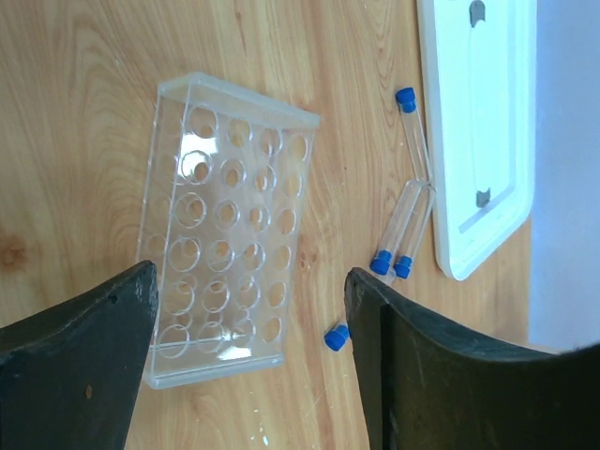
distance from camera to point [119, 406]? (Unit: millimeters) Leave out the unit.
107
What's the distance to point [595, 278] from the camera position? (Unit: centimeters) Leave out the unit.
56.8
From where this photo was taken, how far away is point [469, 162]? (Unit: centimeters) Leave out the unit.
41.6
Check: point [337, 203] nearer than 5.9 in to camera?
no
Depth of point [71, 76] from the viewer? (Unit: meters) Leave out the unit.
0.156
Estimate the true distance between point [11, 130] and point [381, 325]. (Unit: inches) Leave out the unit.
5.9
